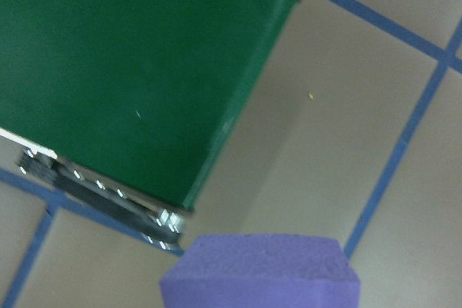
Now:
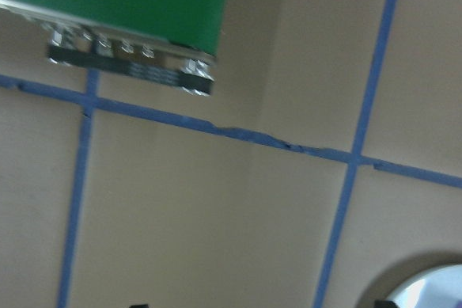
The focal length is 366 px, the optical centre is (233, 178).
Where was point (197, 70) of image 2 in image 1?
moved
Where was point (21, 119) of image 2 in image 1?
out of view
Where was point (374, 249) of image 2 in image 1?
out of view
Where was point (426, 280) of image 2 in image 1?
out of view
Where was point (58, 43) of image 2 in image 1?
moved
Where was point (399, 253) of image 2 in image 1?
out of view
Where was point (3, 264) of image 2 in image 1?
out of view
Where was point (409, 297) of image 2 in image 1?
out of view
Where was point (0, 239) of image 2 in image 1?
out of view
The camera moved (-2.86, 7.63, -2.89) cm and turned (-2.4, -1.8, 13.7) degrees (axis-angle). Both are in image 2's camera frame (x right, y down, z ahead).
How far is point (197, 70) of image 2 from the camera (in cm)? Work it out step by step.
In image 1: it moved, so can't triangulate
Estimated depth ~ 28.1 cm
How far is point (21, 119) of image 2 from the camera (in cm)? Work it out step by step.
In image 1: out of view, so can't triangulate
Estimated depth ~ 31.2 cm
